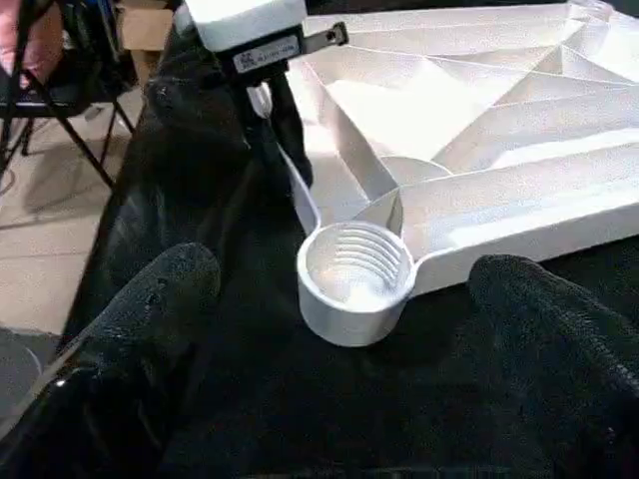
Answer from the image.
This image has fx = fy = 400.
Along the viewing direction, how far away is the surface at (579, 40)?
Roughly 42.9 centimeters.

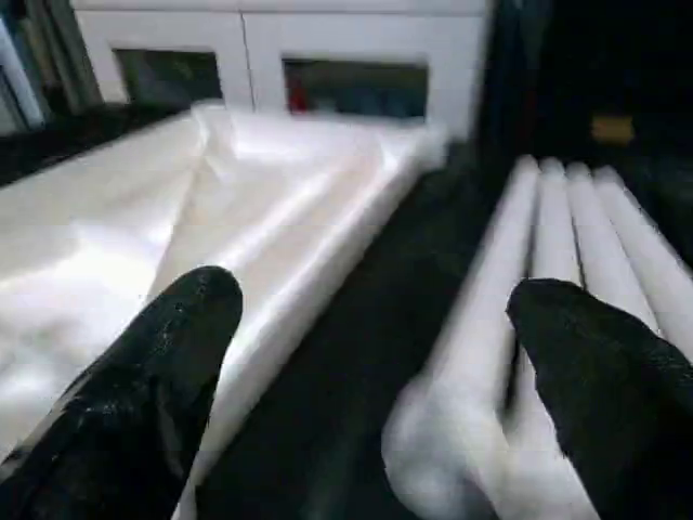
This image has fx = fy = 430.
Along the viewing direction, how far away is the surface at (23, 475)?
Roughly 5.0 centimeters.

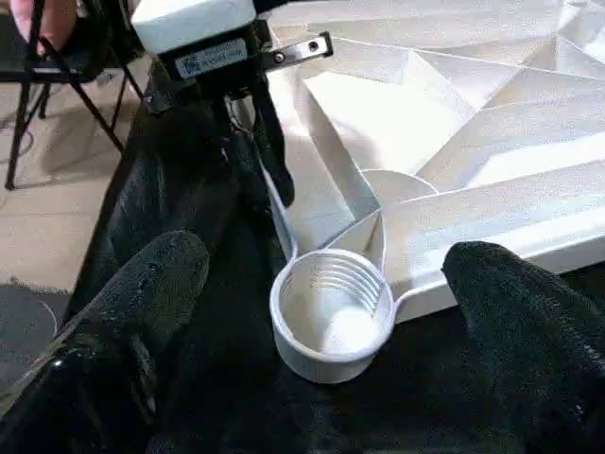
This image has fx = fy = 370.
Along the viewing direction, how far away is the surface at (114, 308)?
Roughly 6.8 centimeters.

